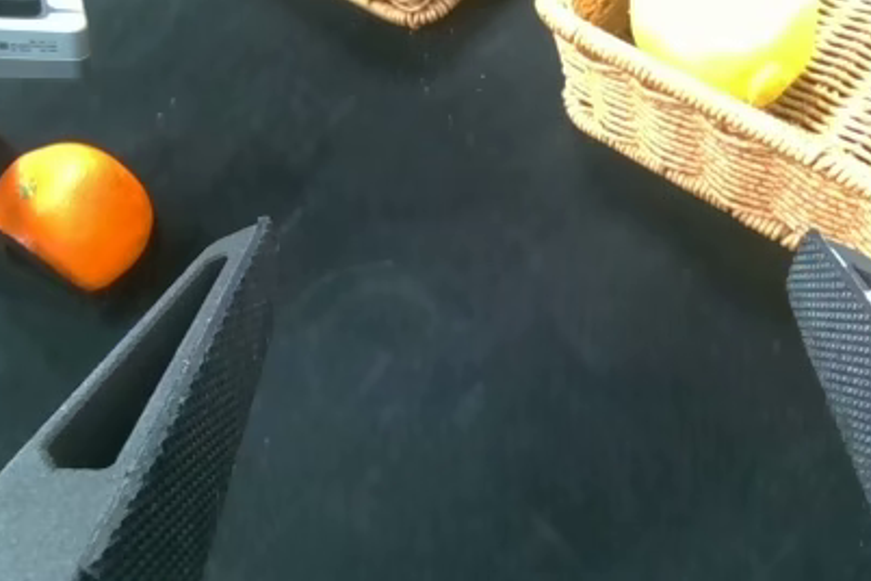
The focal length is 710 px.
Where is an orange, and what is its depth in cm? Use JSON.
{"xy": [70, 213], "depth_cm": 32.9}
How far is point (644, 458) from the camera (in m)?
0.255
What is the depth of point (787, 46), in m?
0.258
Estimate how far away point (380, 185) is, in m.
0.342
